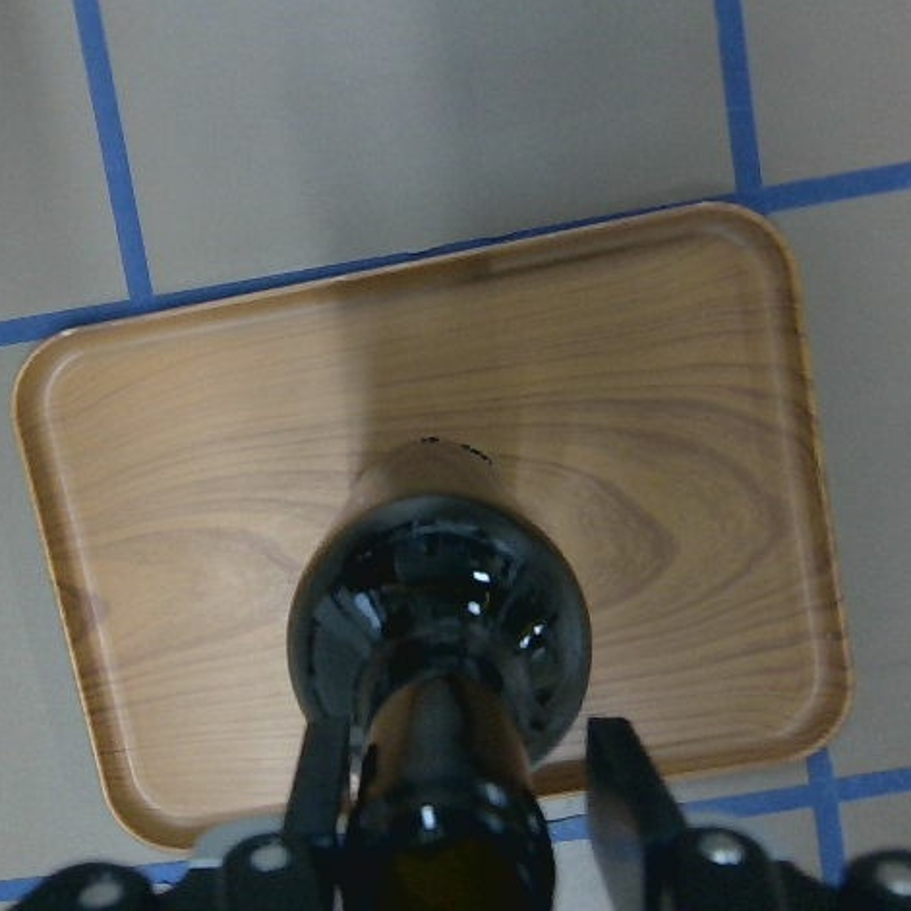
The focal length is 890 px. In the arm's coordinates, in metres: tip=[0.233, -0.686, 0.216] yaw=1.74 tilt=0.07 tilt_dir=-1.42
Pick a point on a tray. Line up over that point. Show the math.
Tray: pixel (621, 360)
Where the gripper would land: (466, 537)
Offset right in the image ≈ 0.061 m
Offset up in the image ≈ 0.072 m
Image right, in the arm's axes = (cos(yaw), sin(yaw)) = (cos(1.74), sin(1.74)) = (-0.168, 0.986)
Image up, in the arm's axes = (-sin(yaw), cos(yaw)) = (-0.986, -0.168)
Move = offset right × image right + offset up × image up = 0.061 × (-0.168, 0.986) + 0.072 × (-0.986, -0.168) = (-0.081, 0.048) m
Target = tip + move = (0.233, -0.686) + (-0.081, 0.048) = (0.152, -0.638) m
Distance to move = √((-0.081)² + 0.048²) = 0.094 m
Lined up before the move (within 0.02 m)? 0.094 ≥ 0.02, so no
